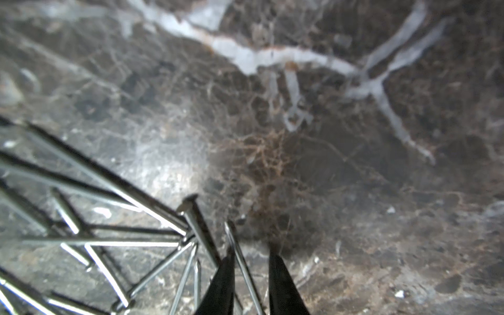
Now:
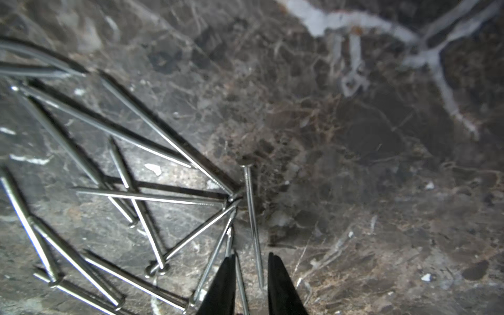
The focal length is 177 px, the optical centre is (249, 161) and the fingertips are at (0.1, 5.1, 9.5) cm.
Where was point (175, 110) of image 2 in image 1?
[114, 156]
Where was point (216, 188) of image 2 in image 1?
[170, 227]
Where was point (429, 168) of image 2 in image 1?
[388, 194]
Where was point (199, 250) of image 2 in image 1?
[165, 284]
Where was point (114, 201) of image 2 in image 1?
[66, 246]
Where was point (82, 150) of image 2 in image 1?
[25, 200]
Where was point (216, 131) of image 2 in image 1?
[160, 173]
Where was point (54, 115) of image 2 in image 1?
out of view
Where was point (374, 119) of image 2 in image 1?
[323, 151]
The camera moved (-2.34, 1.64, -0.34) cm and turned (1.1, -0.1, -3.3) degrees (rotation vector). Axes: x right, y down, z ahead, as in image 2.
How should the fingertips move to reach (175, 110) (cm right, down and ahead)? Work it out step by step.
Same point in image 1: (114, 156)
Lens distortion: small
Without the rotation = (114, 156) rotated by (-1.1, 0.1, 3.3) degrees = (115, 152)
Disparity in x = 115 - 175 = -60 px
Pixels from centre = 115 - 249 = -134 px
Depth = (focal length · move right - pixels from centre · move ahead) / disparity = (177 · (-2.34) - (-134) · (-0.34)) / (-60) = (-414.18 - 45.56) / (-60) = -459.74 / (-60) = 7.7 cm
Right of the camera = (x - centre x) · depth / focal length = (175 - 249) · 7.7 / 177 = -3.2 cm
Down from the camera = (y - centre y) · depth / focal length = (110 - 161) · 7.7 / 177 = -2.2 cm
Offset = (right, down, depth) - fingertips = (-3.2, -2.2, 7.7) - (0.1, 5.1, 9.5) = (-3.3, -7.3, -1.8) cm
If I closed now, would that point be between the fingertips? no
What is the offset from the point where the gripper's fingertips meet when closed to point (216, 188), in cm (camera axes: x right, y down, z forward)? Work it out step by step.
Same point in image 1: (170, 227)
Lens distortion: small
Without the rotation = (170, 227) rotated by (-1.1, 0.1, 3.3) degrees = (166, 226)
Disparity in x = 166 - 216 = -50 px
Pixels from centre = 166 - 249 = -83 px
Depth = (focal length · move right - pixels from centre · move ahead) / disparity = (177 · (-2.34) - (-83) · (-0.34)) / (-50) = (-414.18 - 28.22) / (-50) = -442.4 / (-50) = 8.8 cm
Right of the camera = (x - centre x) · depth / focal length = (216 - 249) · 8.8 / 177 = -1.6 cm
Down from the camera = (y - centre y) · depth / focal length = (188 - 161) · 8.8 / 177 = 1.3 cm
Offset = (right, down, depth) - fingertips = (-1.6, 1.3, 8.8) - (0.1, 5.1, 9.5) = (-1.7, -3.8, -0.7) cm
If I closed now, would that point be between the fingertips? no
